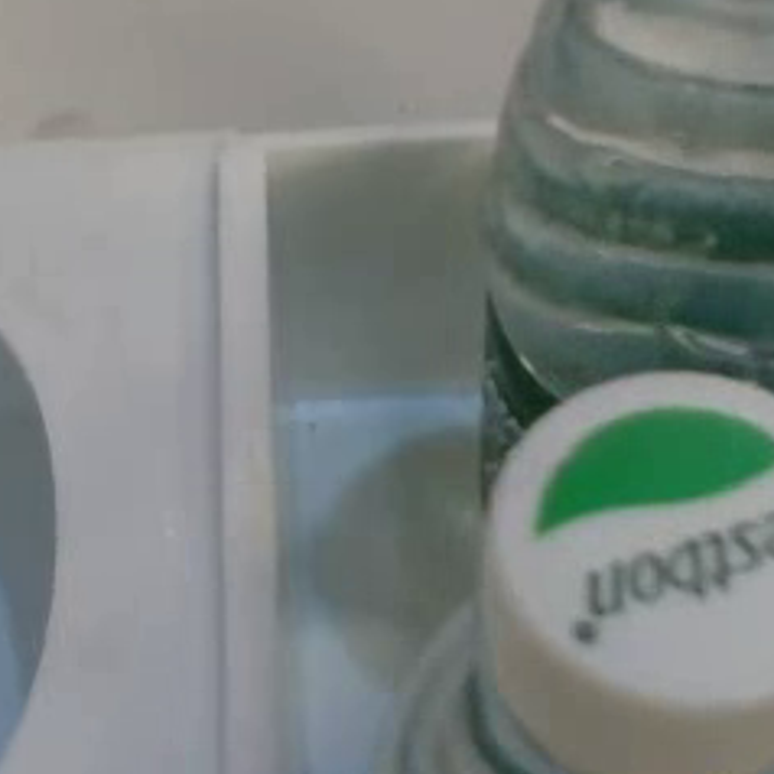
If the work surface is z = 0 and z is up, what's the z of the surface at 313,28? about 0.0 cm
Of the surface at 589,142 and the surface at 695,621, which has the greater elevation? the surface at 695,621
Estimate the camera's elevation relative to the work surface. about 32.5 cm
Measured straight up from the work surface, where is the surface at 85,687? about 7.7 cm
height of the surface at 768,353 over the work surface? about 11.3 cm
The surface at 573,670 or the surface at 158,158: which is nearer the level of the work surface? the surface at 158,158
